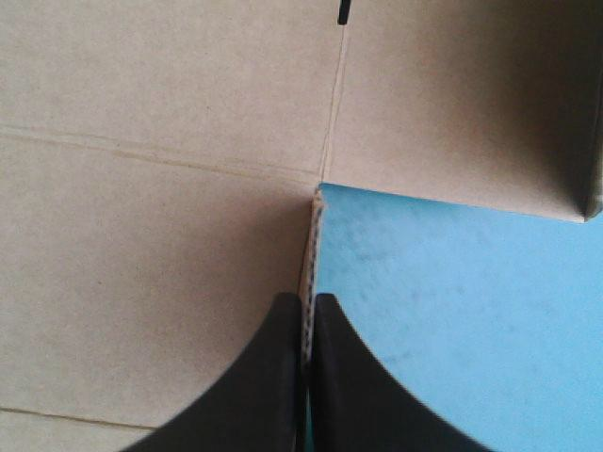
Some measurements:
How far is the spot at (136, 180) located from the spot at (301, 246)? Report lengths in metres. About 0.076 m.
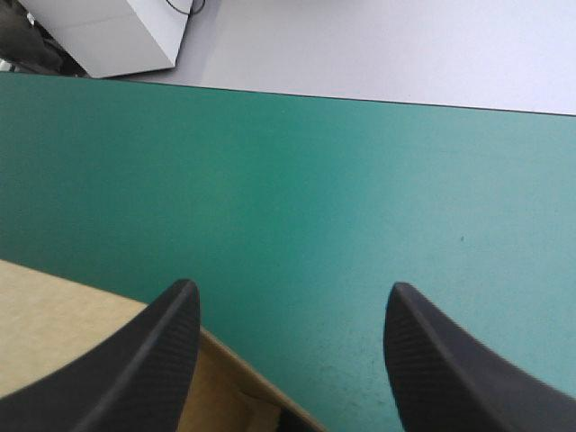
How far is the spot at (537, 332) located from the spot at (339, 236)? Report lengths in metres. About 0.176 m.
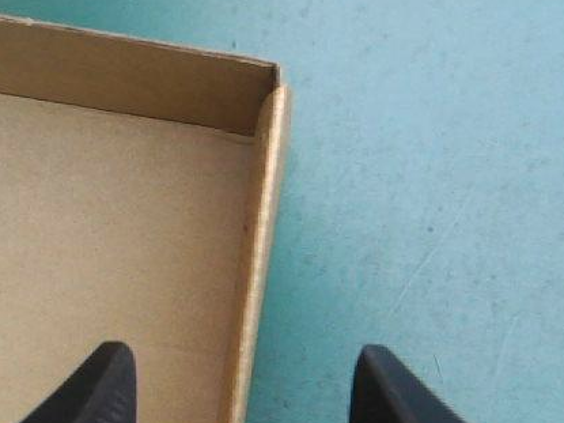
How far is the spot at (190, 195) located from the spot at (560, 230)? Report lengths in metres. About 0.149 m.
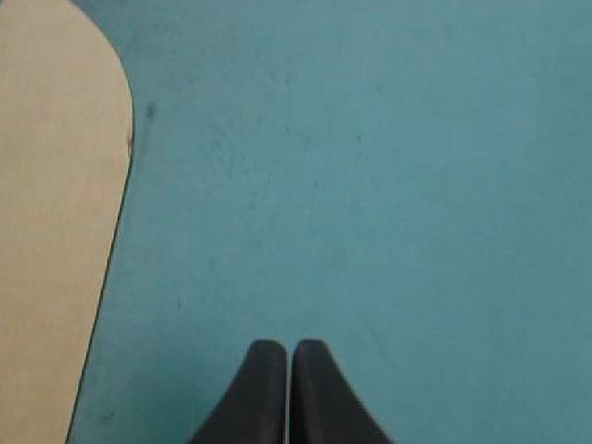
How far is the spot at (537, 242) located from the spot at (231, 223)? Report lengths in metres. About 0.197 m.
